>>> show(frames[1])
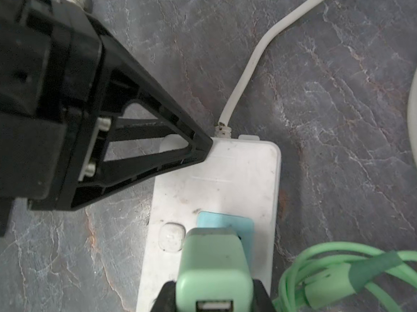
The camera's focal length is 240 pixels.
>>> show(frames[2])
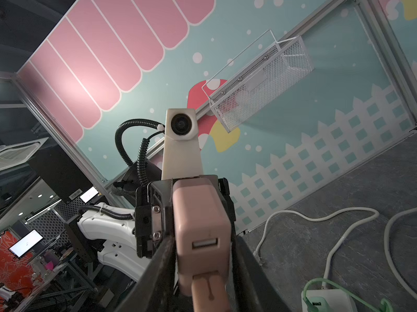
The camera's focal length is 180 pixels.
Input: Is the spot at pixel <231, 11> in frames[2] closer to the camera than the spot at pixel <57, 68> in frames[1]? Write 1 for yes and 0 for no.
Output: 0
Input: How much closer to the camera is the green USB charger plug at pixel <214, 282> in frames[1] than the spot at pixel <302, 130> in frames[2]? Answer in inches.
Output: 20.6 inches
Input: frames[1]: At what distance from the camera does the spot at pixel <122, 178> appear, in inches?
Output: 4.6 inches
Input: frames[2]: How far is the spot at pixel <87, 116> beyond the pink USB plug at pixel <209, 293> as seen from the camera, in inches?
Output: 22.4 inches
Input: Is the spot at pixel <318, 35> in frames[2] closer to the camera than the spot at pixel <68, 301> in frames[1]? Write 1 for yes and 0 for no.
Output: 0
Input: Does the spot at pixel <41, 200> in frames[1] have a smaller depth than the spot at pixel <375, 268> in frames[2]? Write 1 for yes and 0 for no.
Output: 1
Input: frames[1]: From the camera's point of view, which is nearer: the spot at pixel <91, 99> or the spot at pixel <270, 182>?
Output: The spot at pixel <91, 99>
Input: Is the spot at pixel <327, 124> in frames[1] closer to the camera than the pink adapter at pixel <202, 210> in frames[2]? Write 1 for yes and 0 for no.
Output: 0
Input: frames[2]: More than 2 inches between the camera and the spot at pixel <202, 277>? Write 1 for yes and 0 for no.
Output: 1
